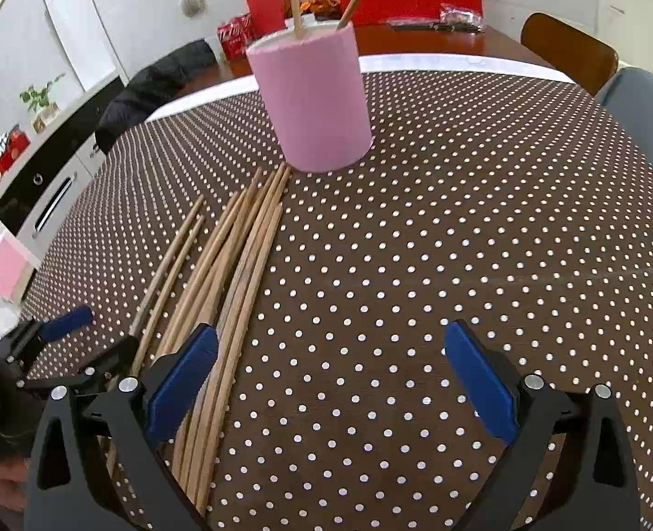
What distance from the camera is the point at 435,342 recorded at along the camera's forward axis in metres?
0.135

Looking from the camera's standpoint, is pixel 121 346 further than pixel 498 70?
No

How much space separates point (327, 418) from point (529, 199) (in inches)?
7.60

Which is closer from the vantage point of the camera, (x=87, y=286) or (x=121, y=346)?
(x=121, y=346)

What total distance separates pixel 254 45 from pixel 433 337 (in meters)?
0.238

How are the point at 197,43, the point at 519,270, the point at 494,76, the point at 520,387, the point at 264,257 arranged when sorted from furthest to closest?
1. the point at 197,43
2. the point at 494,76
3. the point at 264,257
4. the point at 519,270
5. the point at 520,387

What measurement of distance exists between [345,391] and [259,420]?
48mm

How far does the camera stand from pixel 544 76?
0.264 m

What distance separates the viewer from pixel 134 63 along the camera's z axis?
0.840 m

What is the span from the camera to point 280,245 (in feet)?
0.629

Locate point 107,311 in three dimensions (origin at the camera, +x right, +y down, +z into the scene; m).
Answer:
(-0.193, 0.044, 0.195)

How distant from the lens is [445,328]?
5.41 inches

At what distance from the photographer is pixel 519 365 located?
0.378 ft

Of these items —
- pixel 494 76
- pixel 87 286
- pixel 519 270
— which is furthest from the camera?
pixel 494 76

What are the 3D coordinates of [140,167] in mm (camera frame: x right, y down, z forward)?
(-266, -134, 325)

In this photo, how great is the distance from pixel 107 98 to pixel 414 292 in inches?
58.10

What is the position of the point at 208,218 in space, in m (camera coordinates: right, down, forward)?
(-0.100, -0.038, 0.224)

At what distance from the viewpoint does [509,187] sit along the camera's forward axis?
0.174 metres

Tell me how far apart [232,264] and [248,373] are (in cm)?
7.7

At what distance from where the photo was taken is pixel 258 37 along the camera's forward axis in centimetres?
67.4

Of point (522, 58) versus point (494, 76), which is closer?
point (494, 76)

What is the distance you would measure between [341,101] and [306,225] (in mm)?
94

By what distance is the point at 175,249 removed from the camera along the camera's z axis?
0.214m
